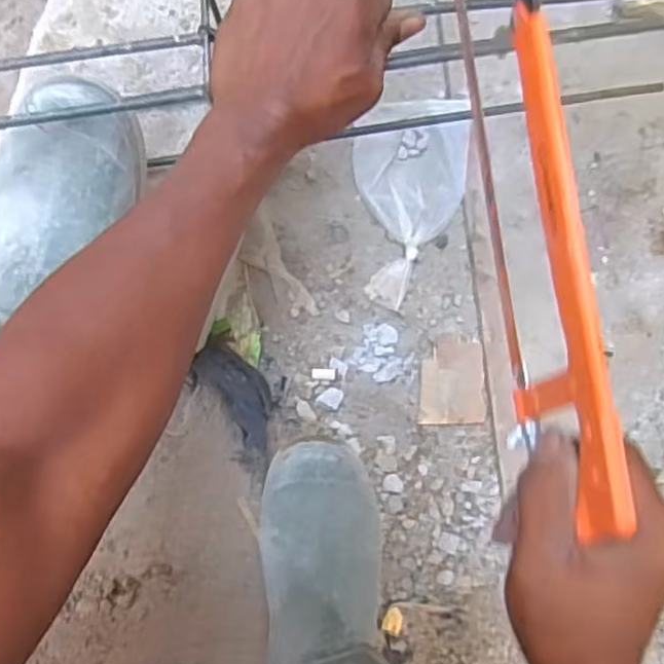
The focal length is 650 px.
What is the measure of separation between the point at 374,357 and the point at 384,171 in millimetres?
171

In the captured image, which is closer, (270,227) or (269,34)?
(269,34)

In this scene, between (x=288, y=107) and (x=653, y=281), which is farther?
(x=653, y=281)

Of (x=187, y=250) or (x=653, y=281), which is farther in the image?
(x=653, y=281)

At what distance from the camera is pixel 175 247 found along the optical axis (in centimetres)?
31.8

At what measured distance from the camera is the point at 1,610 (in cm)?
18.6

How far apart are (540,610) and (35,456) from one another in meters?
0.219

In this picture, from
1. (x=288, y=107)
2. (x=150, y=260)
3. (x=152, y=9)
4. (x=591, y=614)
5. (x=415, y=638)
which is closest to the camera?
(x=591, y=614)

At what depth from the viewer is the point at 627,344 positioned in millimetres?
619

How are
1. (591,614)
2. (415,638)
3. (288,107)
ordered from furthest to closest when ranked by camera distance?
(415,638)
(288,107)
(591,614)

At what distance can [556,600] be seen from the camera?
0.900ft

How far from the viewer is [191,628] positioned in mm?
555

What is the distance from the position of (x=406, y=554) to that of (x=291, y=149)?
0.387m

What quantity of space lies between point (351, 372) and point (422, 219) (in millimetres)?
155

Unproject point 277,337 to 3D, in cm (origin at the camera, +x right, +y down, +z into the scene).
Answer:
(-5.0, 0.6, 58.6)

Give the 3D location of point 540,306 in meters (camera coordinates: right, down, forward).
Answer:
(0.190, -0.022, 0.614)

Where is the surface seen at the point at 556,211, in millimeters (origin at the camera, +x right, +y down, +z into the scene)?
(98, -52, 296)

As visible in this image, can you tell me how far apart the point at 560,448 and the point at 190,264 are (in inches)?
7.61

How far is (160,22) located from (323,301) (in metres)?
0.260

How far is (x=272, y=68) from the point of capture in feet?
1.243

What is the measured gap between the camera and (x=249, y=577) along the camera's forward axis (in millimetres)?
563

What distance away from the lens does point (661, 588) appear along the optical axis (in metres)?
0.267

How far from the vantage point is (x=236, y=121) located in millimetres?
368
